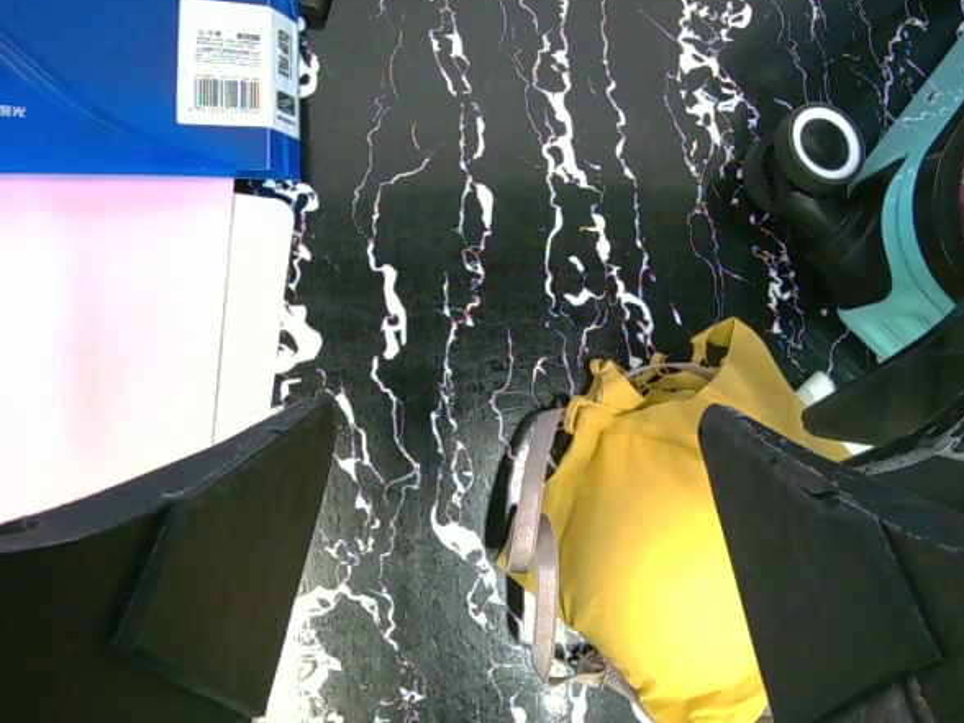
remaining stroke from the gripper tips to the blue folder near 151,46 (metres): 0.228
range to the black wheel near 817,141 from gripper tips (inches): 12.2
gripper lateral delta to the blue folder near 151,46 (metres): left: 0.185
